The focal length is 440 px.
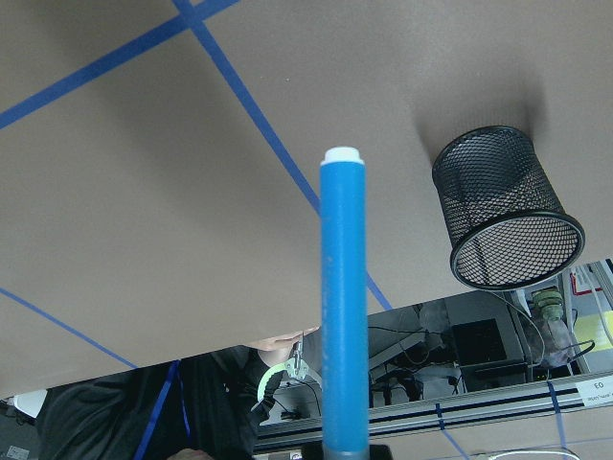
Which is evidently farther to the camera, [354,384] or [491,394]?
[491,394]

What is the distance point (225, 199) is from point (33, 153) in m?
0.165

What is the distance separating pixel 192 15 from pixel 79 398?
802 mm

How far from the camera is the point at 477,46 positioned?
0.982 ft

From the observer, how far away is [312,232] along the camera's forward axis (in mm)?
448

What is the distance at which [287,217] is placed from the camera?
43.1 cm

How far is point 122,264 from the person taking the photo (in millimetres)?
494

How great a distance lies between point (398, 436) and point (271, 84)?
3.272 ft

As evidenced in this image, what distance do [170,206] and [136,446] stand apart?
0.676 m

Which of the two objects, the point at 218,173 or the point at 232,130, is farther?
the point at 218,173

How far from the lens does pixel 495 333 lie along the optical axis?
1.550 meters

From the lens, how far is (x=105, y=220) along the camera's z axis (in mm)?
439

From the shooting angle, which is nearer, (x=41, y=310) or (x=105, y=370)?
(x=41, y=310)

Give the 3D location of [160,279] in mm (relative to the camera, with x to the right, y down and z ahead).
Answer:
(-171, 59, 516)

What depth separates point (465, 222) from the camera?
316 millimetres

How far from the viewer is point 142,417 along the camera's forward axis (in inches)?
35.60

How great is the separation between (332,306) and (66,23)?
28.0cm

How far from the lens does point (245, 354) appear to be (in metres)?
1.215

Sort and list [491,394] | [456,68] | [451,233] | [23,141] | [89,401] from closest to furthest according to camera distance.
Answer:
[456,68] → [451,233] → [23,141] → [89,401] → [491,394]

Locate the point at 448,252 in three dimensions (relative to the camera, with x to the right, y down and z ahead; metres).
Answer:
(0.151, 0.026, 0.470)

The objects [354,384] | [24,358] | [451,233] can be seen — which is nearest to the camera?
[354,384]

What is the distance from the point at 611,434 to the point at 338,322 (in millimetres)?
1256

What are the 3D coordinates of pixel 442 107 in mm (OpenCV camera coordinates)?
(104, -92, 337)
